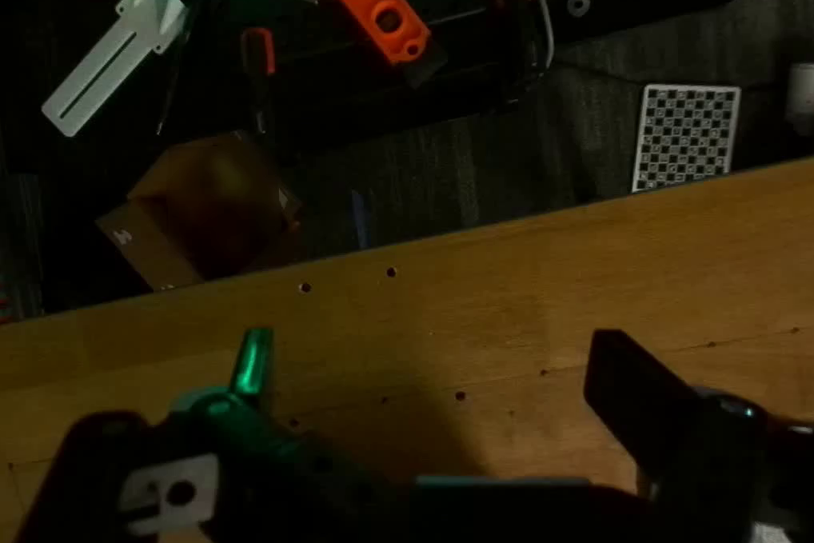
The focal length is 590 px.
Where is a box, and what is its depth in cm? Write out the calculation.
Position in the image: (204, 225)
Edge pixels: (104, 232), (289, 191)
Apparent size = √((289 - 104)² + (232 - 191)²) = 189 px
Actual size ≈ 42.8 cm
Depth = focal length × actual size / apparent size = 590 × 42.8 / 189 = 133.6 cm
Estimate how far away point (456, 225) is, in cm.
148.9
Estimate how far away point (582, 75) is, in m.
1.410
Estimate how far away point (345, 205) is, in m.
1.511
